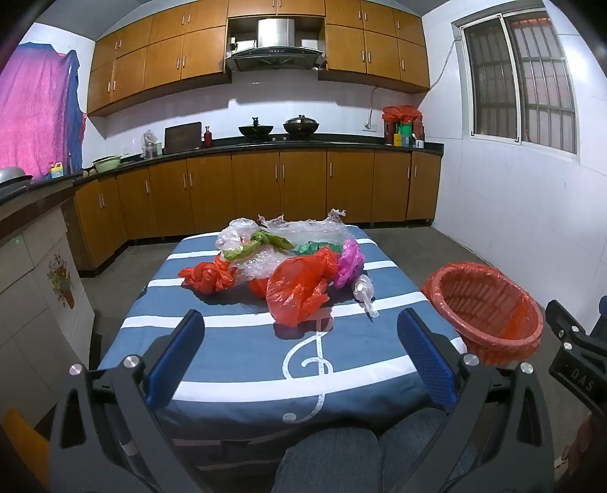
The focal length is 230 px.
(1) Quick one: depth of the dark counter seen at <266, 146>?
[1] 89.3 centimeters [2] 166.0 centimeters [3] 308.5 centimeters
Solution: [2] 166.0 centimeters
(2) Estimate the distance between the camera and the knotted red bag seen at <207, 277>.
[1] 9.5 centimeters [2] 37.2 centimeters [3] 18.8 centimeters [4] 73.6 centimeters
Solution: [2] 37.2 centimeters
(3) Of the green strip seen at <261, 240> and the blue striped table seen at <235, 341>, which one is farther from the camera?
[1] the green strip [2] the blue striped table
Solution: [1] the green strip
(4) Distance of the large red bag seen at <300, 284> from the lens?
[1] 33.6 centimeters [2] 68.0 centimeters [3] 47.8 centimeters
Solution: [1] 33.6 centimeters
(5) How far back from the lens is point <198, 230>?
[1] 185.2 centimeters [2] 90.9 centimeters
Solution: [1] 185.2 centimeters
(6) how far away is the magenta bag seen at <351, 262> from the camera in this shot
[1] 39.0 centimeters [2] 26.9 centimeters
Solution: [1] 39.0 centimeters
